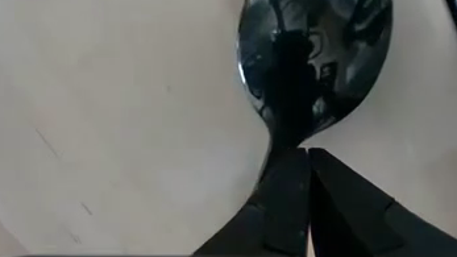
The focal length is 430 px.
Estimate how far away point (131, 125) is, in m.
0.119
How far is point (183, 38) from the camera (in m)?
0.114
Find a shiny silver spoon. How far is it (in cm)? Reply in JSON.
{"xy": [315, 25], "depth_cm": 11.3}
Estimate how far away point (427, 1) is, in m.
0.119
